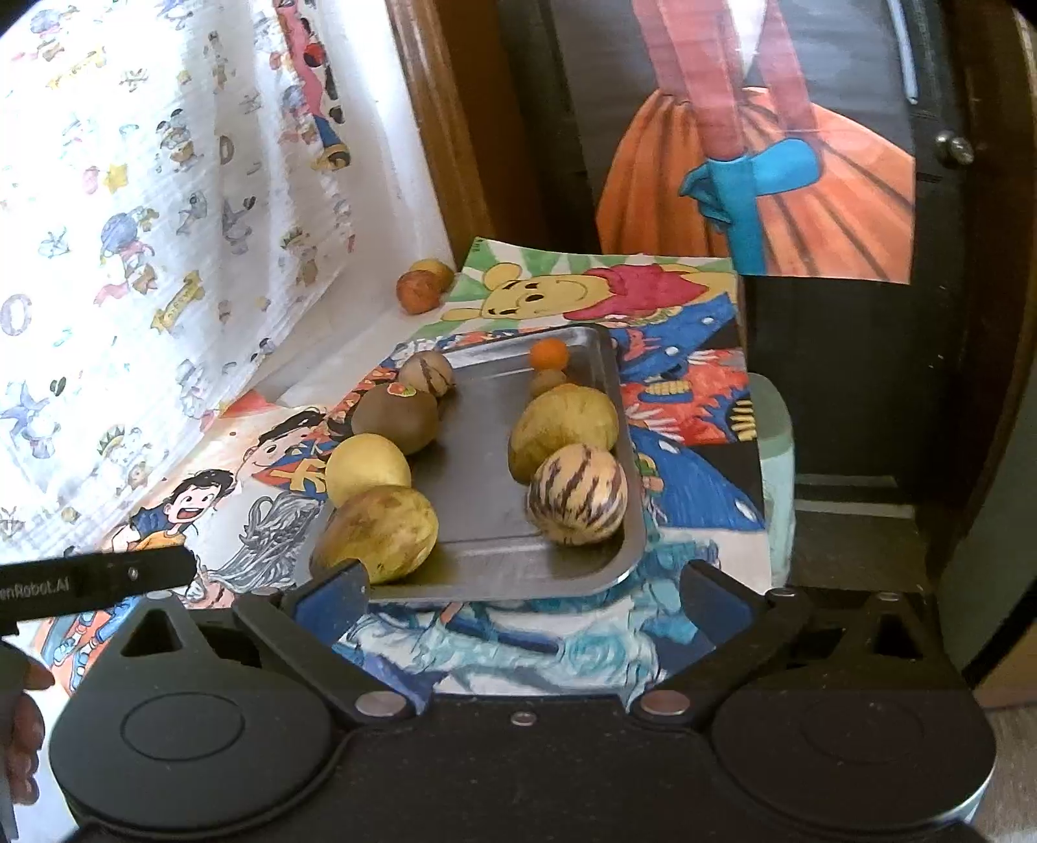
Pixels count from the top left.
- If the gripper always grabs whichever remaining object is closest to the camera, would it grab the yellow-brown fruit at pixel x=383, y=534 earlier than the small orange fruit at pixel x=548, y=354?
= yes
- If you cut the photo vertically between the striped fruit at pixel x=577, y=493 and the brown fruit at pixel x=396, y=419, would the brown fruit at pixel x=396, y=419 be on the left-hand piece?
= yes
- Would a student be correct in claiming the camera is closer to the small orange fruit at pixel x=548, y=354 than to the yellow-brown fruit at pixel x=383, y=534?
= no
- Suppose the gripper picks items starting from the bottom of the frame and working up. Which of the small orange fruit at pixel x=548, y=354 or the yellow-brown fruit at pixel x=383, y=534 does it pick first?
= the yellow-brown fruit
